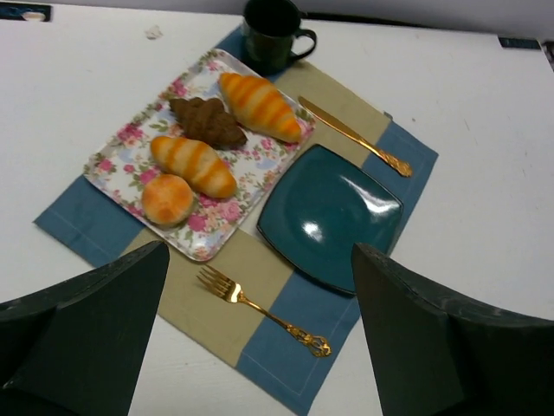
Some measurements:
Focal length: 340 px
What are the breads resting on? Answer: Tray
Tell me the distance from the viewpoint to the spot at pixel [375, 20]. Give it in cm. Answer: Roughly 68.8 centimetres.
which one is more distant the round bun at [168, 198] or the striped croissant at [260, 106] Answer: The striped croissant is farther.
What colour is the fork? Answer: Gold
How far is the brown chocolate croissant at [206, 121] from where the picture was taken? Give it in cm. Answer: Estimated at 46.2 centimetres.
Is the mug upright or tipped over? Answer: The mug is upright.
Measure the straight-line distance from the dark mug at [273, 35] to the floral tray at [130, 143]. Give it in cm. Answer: Close to 28.3 centimetres.
